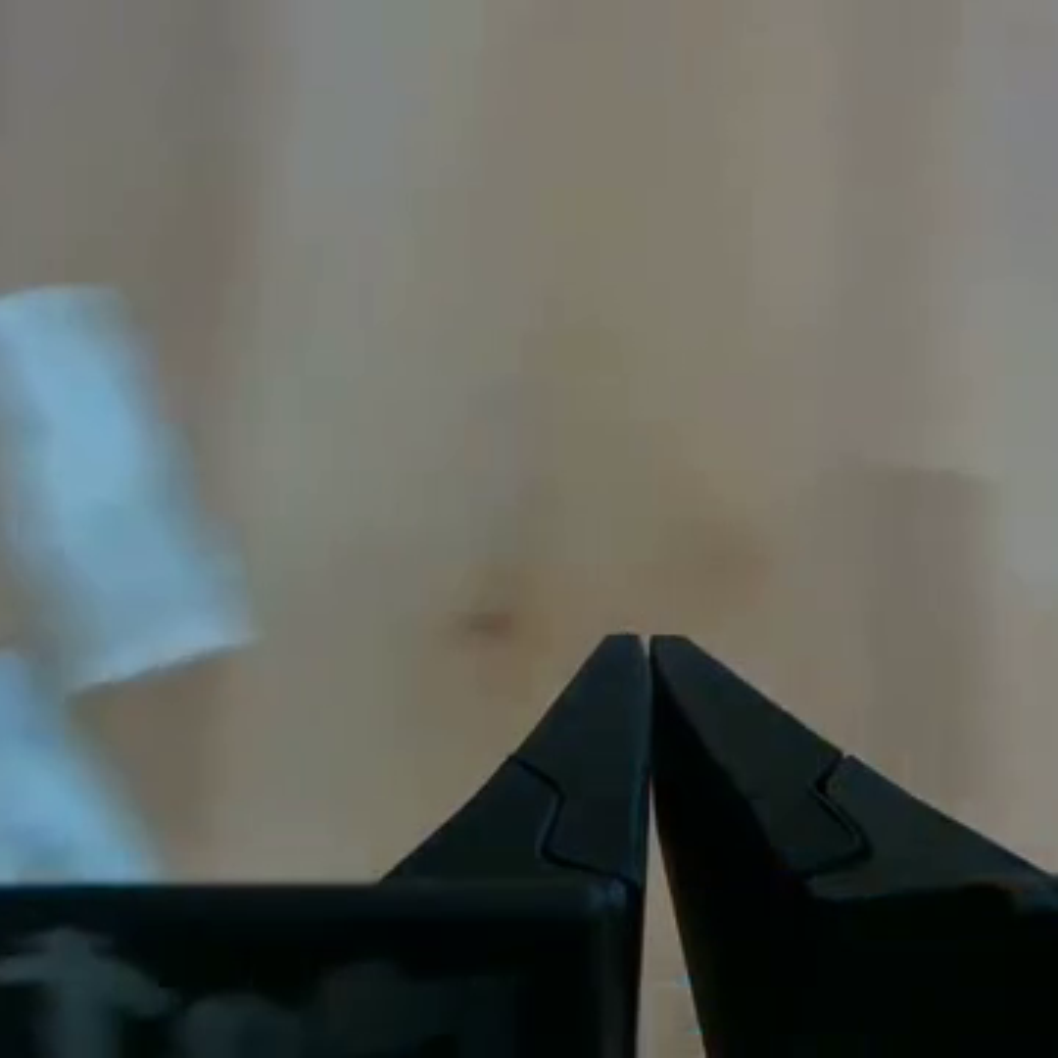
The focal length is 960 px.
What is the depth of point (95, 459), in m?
0.148
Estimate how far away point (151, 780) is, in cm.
14.7
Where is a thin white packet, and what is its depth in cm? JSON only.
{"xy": [127, 571], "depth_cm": 14.8}
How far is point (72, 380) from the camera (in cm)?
14.8
